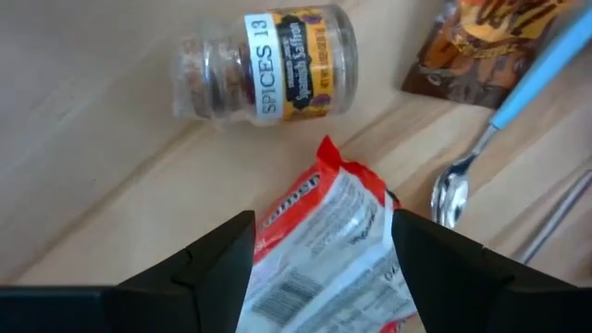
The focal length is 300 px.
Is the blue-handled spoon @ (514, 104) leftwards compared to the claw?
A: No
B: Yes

A

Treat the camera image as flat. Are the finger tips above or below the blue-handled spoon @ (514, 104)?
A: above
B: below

B

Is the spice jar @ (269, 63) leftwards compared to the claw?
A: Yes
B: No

A

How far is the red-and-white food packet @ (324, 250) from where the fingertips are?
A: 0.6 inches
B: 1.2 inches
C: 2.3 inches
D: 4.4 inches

B

